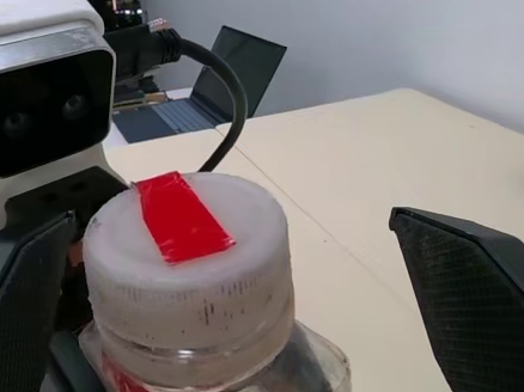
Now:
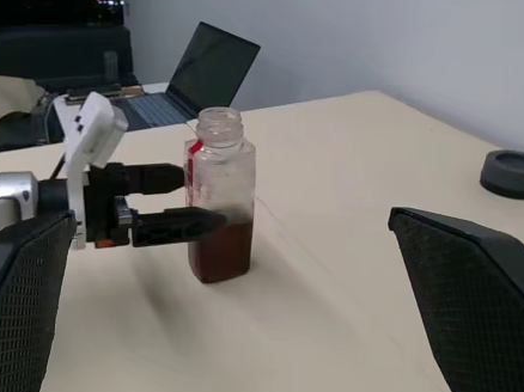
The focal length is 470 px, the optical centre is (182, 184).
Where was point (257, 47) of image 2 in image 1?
[283, 48]
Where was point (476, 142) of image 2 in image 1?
[522, 139]
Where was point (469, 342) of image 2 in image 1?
on the gripper
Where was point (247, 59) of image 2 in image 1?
[272, 60]
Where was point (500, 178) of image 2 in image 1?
out of view
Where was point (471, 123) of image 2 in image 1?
[514, 118]
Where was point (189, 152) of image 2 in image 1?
moved
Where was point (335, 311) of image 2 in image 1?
[387, 320]
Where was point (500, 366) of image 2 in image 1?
on the gripper
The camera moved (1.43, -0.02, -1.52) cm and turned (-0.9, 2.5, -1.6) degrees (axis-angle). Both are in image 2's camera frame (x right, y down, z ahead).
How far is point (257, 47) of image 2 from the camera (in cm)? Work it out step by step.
In image 1: (283, 48)
Lens distortion: small
Corrected for the turn = (283, 48) rotated by (0.9, -2.5, 1.6) degrees = (266, 44)
Shift in x = 266 − 257 = 9 px, too small to triangulate
Depth ≈ 87.0 cm
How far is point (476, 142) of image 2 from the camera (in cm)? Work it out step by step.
In image 1: (522, 139)
Lens distortion: too large to triangulate
Depth ≈ 64.2 cm
